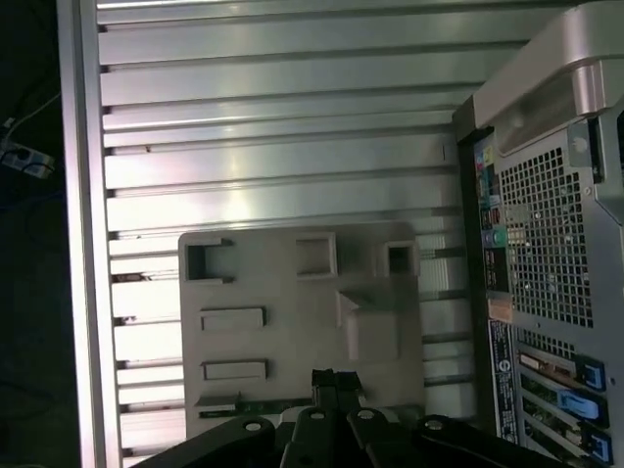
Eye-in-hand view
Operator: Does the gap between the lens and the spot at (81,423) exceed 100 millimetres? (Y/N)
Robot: Y
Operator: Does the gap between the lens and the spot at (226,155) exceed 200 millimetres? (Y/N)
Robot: Y
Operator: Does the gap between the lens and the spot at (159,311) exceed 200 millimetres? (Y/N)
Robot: Y
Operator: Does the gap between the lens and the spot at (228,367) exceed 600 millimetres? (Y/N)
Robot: N
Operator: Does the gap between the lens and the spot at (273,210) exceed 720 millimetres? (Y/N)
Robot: N
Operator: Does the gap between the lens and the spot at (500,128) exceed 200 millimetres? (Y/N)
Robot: Y
